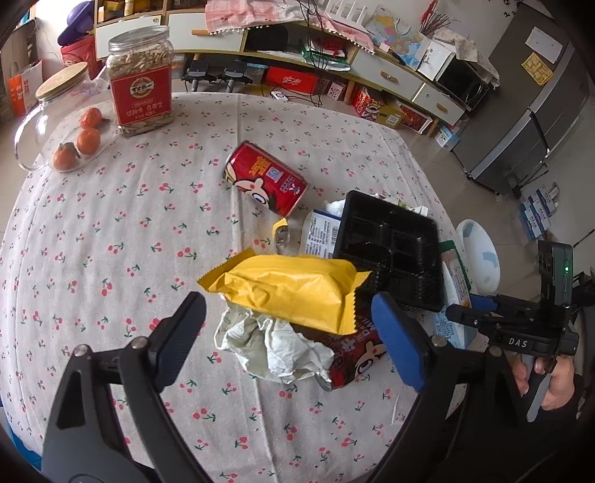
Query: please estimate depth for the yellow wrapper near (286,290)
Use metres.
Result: 0.148 m
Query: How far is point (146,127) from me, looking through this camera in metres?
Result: 0.255 m
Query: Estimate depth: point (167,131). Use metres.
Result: 0.269 m
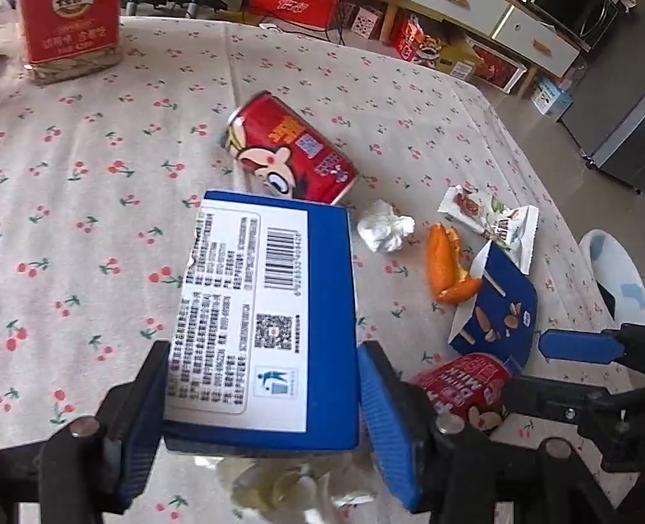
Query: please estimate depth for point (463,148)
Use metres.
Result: 0.396 m
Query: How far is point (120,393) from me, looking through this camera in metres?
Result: 0.081 m
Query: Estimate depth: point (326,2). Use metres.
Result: 1.052 m
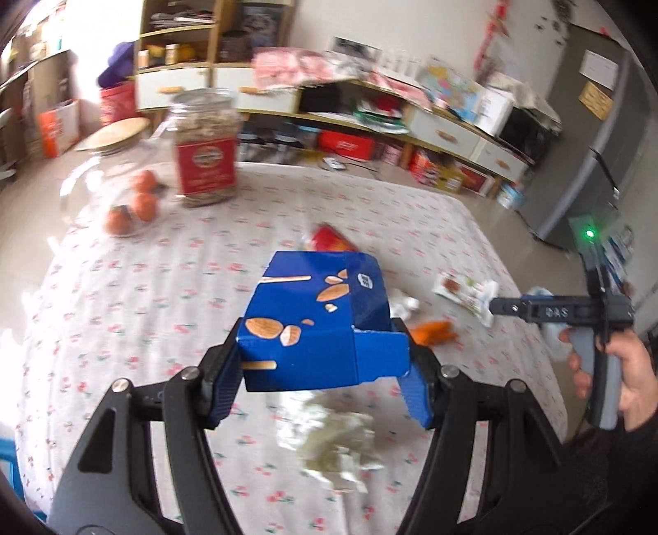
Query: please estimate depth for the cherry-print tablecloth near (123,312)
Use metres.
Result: 0.198 m
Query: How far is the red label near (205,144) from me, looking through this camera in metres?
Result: 0.255 m
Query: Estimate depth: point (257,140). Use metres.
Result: 1.003 m
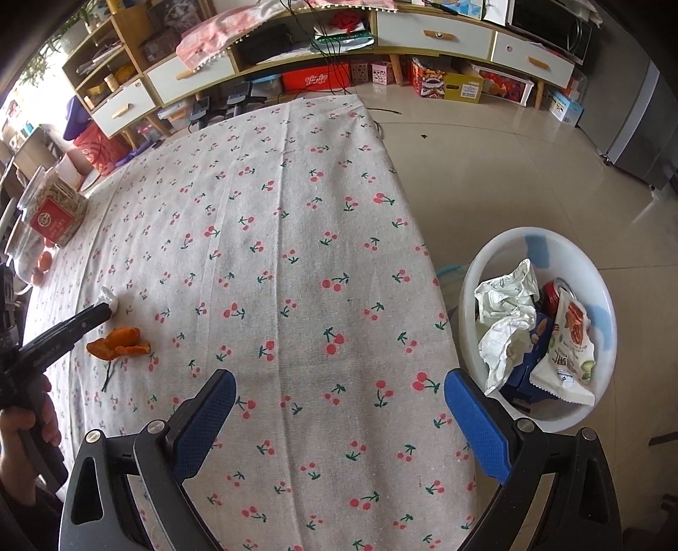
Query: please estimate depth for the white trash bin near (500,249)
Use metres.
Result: 0.198 m
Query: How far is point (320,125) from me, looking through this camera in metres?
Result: 0.250 m
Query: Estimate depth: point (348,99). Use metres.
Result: 0.278 m
